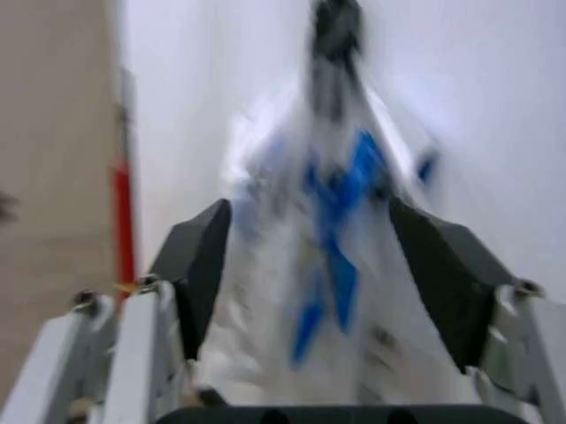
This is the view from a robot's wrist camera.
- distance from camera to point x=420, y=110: 305 mm.
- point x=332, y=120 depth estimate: 362 mm.
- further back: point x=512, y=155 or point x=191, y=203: Point x=191, y=203.
